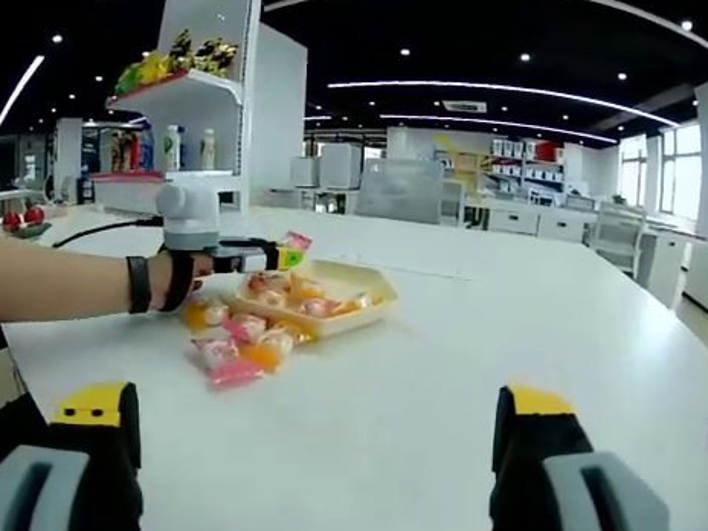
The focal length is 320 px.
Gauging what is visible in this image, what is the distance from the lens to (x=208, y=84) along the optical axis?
94.7 centimetres

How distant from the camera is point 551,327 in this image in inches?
15.07

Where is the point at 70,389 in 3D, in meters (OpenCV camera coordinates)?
(-0.237, 0.118, 0.182)

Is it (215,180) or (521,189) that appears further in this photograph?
(521,189)

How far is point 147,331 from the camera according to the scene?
306 mm

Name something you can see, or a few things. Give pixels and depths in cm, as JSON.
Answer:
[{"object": "bowl", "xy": [350, 321], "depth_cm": 34.1}, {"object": "white table", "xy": [453, 388], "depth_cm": 27.0}, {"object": "marshmallow", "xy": [295, 241], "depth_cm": 43.4}]

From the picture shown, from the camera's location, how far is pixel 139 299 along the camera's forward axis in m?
0.280

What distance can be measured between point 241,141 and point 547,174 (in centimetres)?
578.0

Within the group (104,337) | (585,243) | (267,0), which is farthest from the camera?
(267,0)

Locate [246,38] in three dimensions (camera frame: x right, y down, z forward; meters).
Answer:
(-0.423, -0.937, 1.037)

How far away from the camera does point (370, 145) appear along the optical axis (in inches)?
208.15

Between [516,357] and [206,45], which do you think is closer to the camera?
[516,357]

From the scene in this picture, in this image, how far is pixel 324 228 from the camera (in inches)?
39.18

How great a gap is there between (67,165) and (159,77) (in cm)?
662.2

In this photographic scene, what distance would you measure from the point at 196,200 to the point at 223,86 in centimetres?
96.7

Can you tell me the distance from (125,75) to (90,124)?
20.687 ft

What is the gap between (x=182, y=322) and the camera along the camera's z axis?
13.43 inches

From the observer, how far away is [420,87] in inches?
193.67
